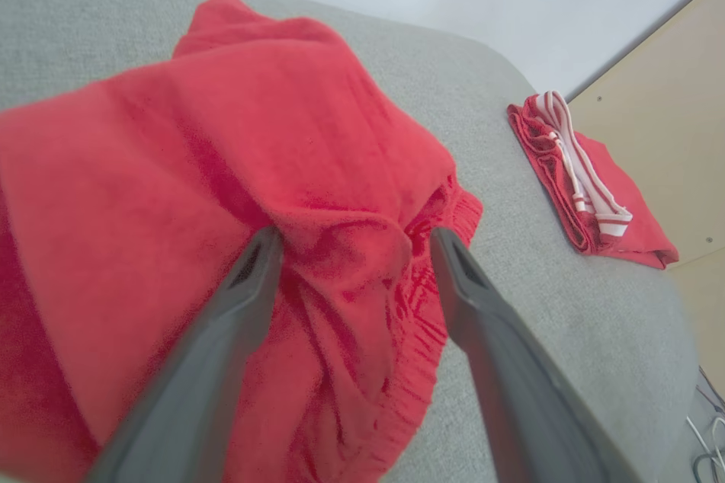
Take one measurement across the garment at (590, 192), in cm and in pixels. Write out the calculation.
Physical size: about 18.7 cm
Edges: (530, 97), (633, 260)
Apparent size = sqrt((633 - 530)^2 + (260 - 97)^2) = 193 px
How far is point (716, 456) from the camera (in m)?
0.824
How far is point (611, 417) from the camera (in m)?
0.232
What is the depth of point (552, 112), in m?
0.359
